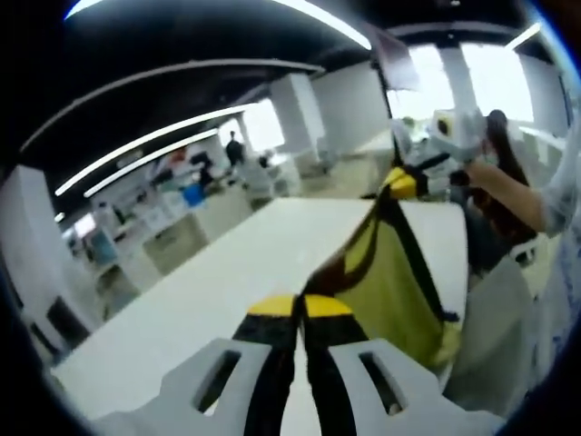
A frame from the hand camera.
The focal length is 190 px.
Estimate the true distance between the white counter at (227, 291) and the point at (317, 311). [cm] About 66.3 cm
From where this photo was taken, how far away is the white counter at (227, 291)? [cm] About 64.2 cm
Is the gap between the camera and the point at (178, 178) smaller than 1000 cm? Yes
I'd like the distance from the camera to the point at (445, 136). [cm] About 19.4 cm
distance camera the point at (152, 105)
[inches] About 103.5 in
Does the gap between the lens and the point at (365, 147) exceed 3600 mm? No
